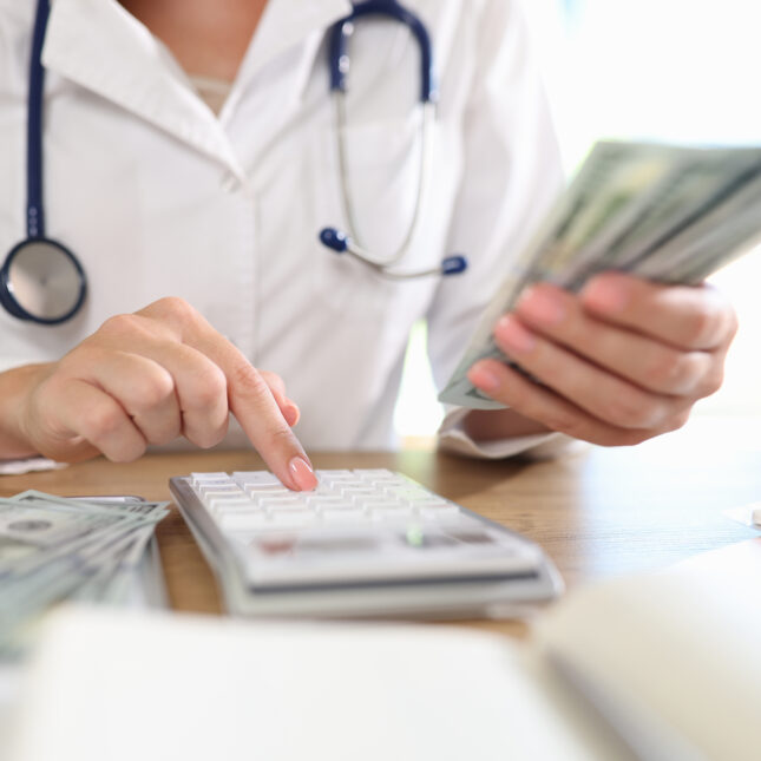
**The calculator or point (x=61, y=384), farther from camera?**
point (x=61, y=384)

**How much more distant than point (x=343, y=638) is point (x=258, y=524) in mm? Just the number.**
114

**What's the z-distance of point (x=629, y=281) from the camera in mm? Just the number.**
542

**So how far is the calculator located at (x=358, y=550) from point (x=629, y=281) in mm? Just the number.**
191

